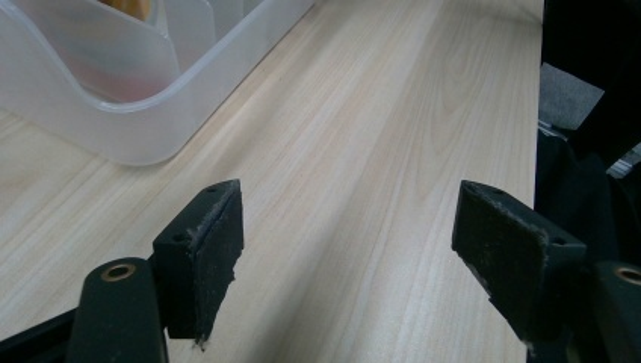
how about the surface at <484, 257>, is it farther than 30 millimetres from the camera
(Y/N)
Y.

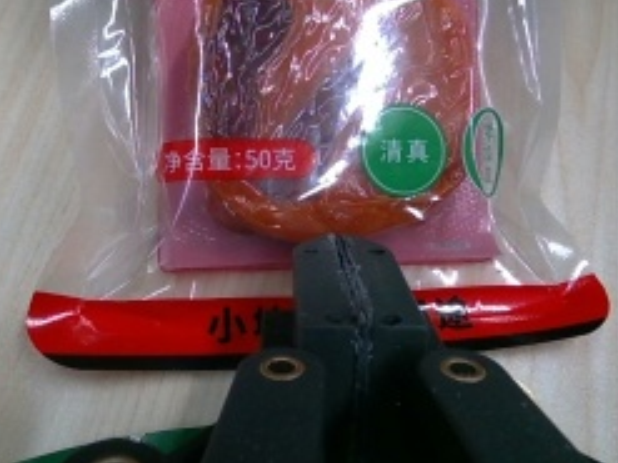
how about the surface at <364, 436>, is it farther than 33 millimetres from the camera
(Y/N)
Y.

